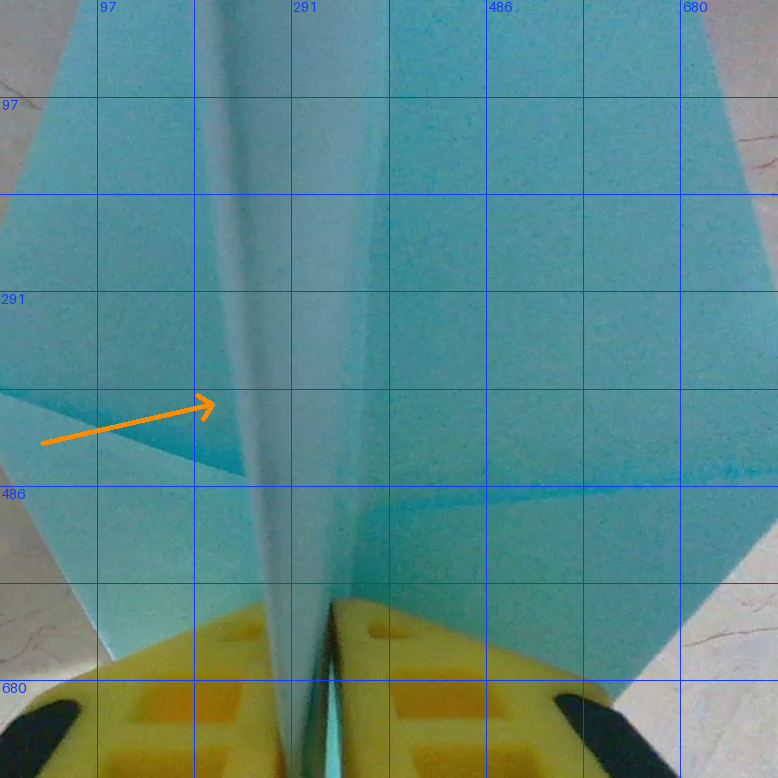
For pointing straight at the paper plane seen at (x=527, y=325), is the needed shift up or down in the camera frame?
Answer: up
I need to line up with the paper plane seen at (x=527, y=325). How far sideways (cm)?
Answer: right 3 centimeters
